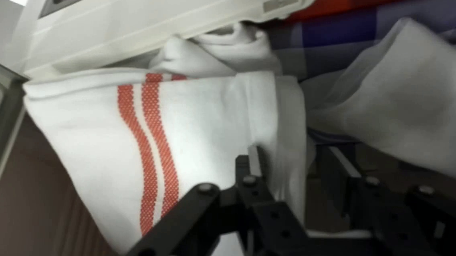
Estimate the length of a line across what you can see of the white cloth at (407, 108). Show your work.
Physical size ~ 7.8 cm
Opposite edges: (391, 154), (434, 34)
Size in the image = sqrt((434 - 391)**2 + (154 - 34)**2) = 127 px
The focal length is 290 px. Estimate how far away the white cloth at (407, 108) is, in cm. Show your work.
Distance from the camera = focal length * physical size / size in the image = 290 * 7.8 / 127 = 17.8 cm
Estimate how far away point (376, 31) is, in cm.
18.3
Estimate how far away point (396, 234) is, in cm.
9.0
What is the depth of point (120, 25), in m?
0.194
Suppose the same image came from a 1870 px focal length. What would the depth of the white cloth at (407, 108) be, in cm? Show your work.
Distance from the camera = focal length * physical size / size in the image = 1870 * 7.8 / 127 = 114.9 cm
